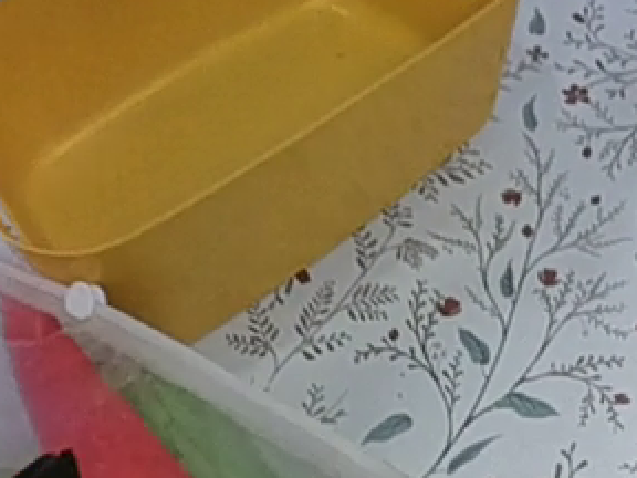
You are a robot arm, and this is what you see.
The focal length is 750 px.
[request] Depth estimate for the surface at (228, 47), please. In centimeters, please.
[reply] 50.9 centimeters, roughly.
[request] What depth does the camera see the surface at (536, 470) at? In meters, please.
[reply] I'd say 0.331 meters.
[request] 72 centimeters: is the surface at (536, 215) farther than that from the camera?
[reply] no
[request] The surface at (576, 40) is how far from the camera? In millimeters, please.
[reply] About 494 millimeters.
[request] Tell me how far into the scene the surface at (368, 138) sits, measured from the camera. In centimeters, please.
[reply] Maybe 34.9 centimeters.
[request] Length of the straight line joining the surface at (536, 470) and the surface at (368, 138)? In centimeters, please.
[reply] About 17.4 centimeters.
